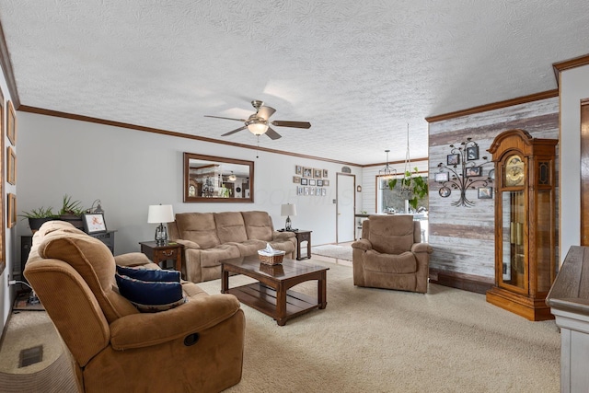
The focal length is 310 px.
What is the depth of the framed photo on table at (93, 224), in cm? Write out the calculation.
Edge pixels: (83, 223), (105, 223)
Real size ≈ 27.9 cm
Apparent size = 105 − 83 = 22 px
Depth = focal length × real size ÷ apparent size = 310 × 27.9 ÷ 22 = 393.1 cm
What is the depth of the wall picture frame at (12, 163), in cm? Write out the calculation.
Edge pixels: (11, 147), (11, 184)
Real size ≈ 37.6 cm
Apparent size = 184 − 147 = 37 px
Depth = focal length × real size ÷ apparent size = 310 × 37.6 ÷ 37 = 315.0 cm
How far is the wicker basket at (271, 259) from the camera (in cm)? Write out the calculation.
Edge pixels: (258, 259), (283, 258)
Real size ≈ 27.8 cm
Apparent size = √((283 − 258)² + (259 − 258)²) = 25 px
Depth = focal length × real size ÷ apparent size = 310 × 27.8 ÷ 25 = 344.7 cm
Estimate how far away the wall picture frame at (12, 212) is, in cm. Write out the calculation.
Edge pixels: (11, 193), (11, 227)
Real size ≈ 34.9 cm
Apparent size = 227 − 193 = 34 px
Depth = focal length × real size ÷ apparent size = 310 × 34.9 ÷ 34 = 318.2 cm
